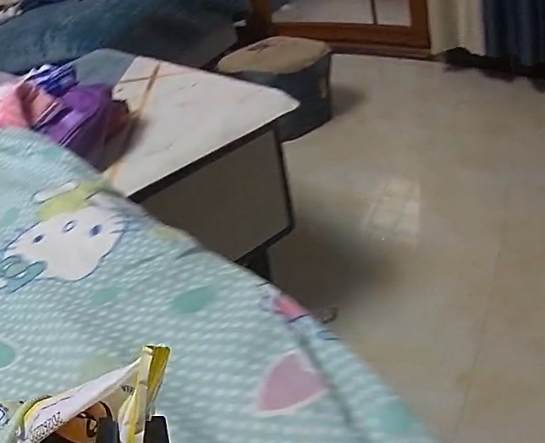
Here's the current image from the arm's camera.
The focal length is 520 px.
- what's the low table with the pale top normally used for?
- It's for setting things down on so they're within easy reach.
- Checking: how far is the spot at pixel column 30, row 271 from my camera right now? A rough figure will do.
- Roughly 29 cm from the viewpoint.
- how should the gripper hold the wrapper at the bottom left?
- Light pinch, don't crush it
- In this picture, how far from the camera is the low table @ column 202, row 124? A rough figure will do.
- Close to 75 cm.
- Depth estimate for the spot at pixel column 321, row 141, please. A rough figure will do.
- It's roughly 151 cm from the lens.
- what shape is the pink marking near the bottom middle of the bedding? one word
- Heart
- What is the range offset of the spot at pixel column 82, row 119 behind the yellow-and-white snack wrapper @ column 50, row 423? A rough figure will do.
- Roughly 54 cm.
